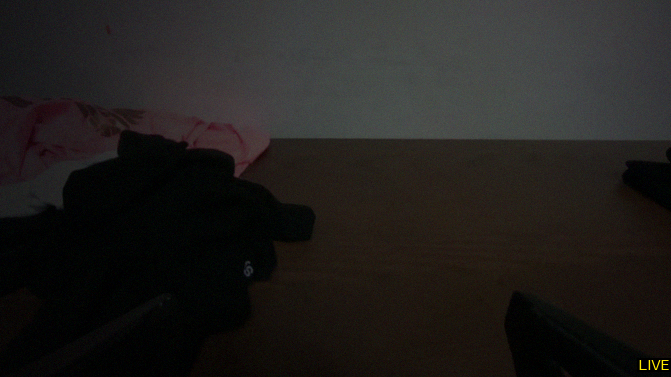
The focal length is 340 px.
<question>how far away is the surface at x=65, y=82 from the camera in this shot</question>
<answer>Approximately 20.0 in</answer>
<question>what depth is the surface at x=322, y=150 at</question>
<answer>Approximately 23.0 in</answer>
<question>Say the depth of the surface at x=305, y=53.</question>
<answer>Approximately 21.7 in</answer>
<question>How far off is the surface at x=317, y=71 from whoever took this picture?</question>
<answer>Approximately 22.4 in</answer>
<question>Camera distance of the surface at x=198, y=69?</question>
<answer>Approximately 21.0 in</answer>
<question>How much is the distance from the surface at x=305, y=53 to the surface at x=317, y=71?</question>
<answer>Approximately 1.3 in</answer>
